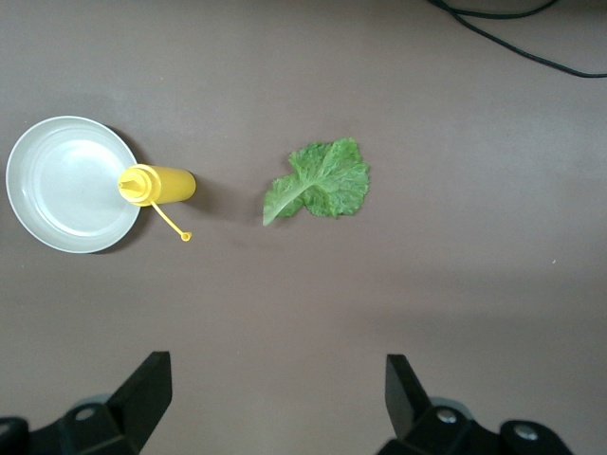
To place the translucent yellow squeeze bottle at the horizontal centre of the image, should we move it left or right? right
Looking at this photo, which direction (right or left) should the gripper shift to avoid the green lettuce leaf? left
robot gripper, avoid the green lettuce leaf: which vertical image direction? down
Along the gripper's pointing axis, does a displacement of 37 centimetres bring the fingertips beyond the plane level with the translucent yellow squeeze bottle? yes
